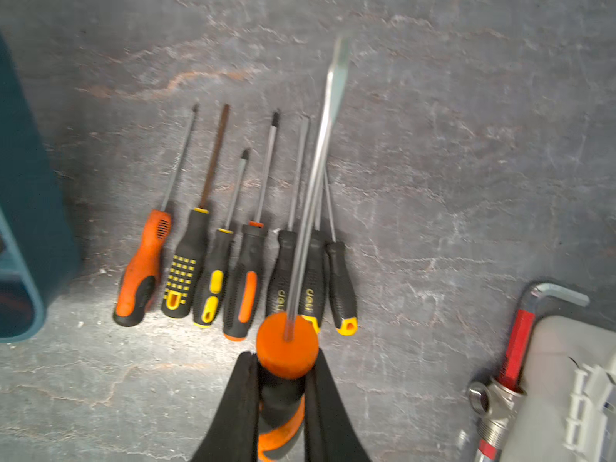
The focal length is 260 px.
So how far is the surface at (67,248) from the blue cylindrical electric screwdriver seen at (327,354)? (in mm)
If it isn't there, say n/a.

n/a

Point to a red handle. If it isn't there, say n/a.

(513,351)

How far is the surface at (205,306) from the surface at (275,308)? (in mm)

61 millimetres

Is the surface at (296,330) farther from the camera than the surface at (23,239), or is it the other way around?

the surface at (23,239)

Is there a long flat-blade screwdriver in this image? Yes or no?

yes

